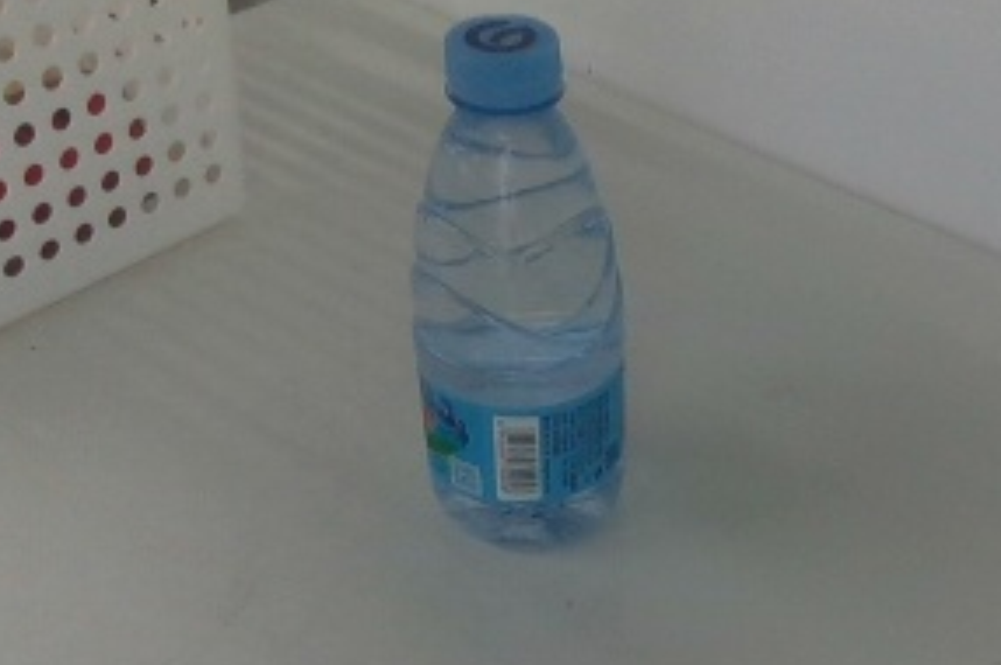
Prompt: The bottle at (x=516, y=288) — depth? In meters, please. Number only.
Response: 0.456

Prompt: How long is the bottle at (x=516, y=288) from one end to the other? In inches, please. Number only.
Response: 6.6

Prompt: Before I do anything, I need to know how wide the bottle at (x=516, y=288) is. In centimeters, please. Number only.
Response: 6.2

